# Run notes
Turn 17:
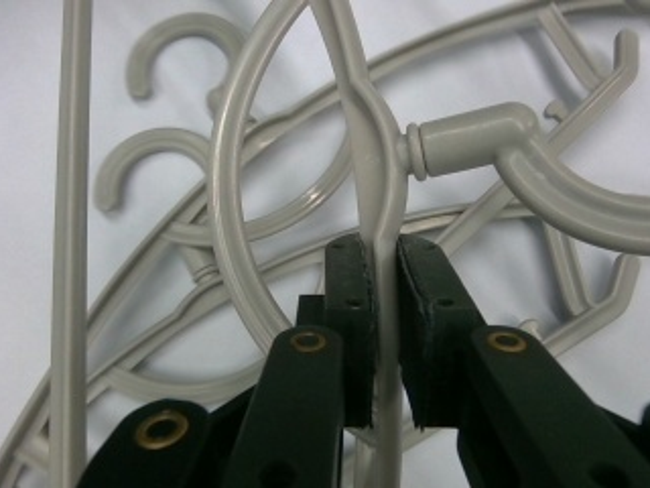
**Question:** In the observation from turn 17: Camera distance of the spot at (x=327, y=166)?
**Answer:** Approximately 21.8 centimeters.

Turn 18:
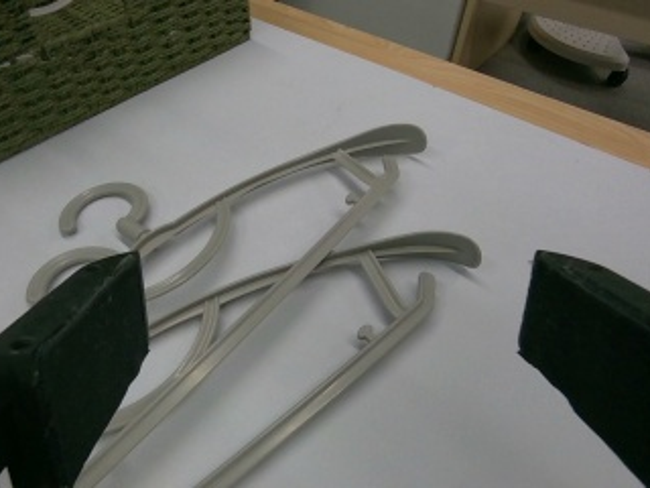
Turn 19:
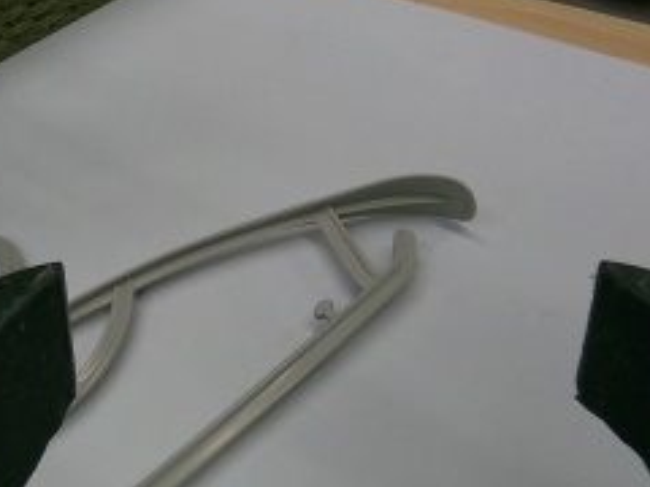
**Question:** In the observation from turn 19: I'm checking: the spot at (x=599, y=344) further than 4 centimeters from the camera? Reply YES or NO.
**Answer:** YES.

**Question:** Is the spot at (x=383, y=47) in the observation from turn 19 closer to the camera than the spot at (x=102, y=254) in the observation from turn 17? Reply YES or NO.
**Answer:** NO.

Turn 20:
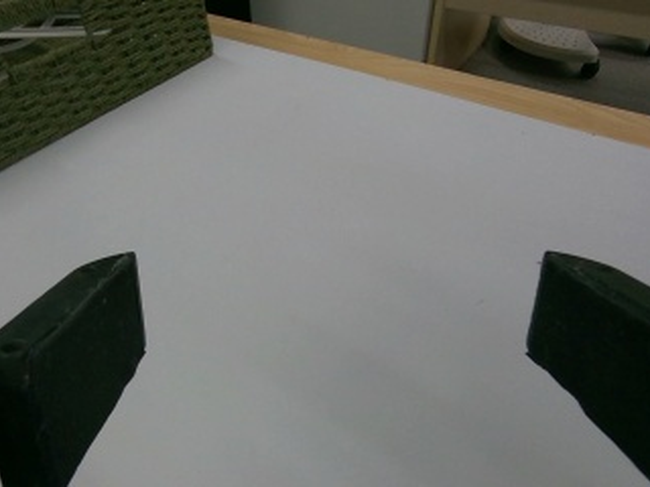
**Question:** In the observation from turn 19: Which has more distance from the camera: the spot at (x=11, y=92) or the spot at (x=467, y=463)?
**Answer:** The spot at (x=11, y=92).

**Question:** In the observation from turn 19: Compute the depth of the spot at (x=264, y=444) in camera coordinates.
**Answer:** Approximately 22.4 centimeters.

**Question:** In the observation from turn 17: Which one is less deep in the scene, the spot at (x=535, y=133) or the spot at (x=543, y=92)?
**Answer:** The spot at (x=535, y=133).

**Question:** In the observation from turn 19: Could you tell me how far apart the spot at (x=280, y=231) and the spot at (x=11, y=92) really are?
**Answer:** Approximately 23.3 centimeters.

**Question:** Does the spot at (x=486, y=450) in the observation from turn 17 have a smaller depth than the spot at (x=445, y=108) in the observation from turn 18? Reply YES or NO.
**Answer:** YES.

